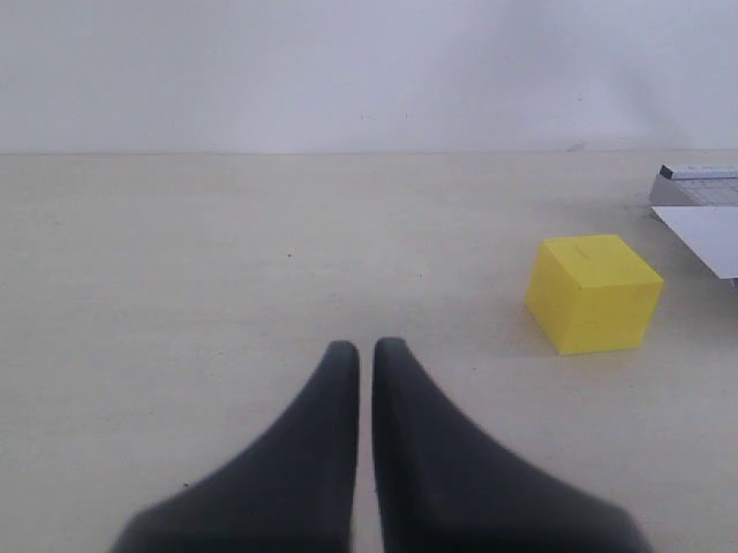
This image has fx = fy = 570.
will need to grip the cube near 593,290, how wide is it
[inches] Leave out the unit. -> 3.6
